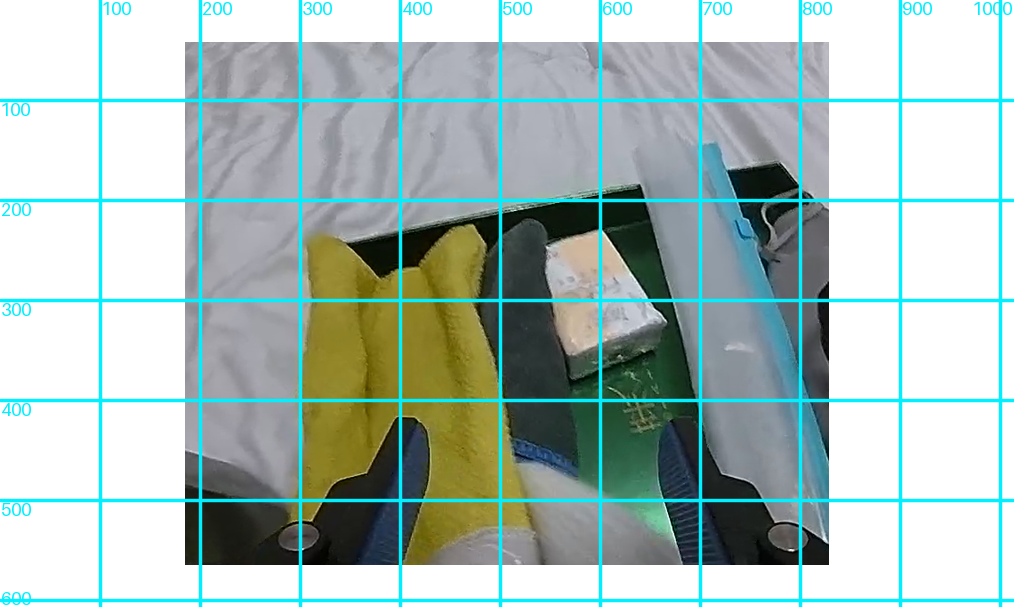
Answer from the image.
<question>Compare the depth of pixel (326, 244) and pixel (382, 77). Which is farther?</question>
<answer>pixel (382, 77)</answer>
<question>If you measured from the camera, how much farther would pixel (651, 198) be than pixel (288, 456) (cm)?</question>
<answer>approx. 4.2cm</answer>
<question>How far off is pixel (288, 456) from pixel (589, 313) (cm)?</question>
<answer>approx. 16.7cm</answer>
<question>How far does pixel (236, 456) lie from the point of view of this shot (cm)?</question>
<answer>approx. 25.2cm</answer>
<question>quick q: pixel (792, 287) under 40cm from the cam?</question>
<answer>yes</answer>
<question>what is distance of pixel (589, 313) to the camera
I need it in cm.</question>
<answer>approx. 26.8cm</answer>
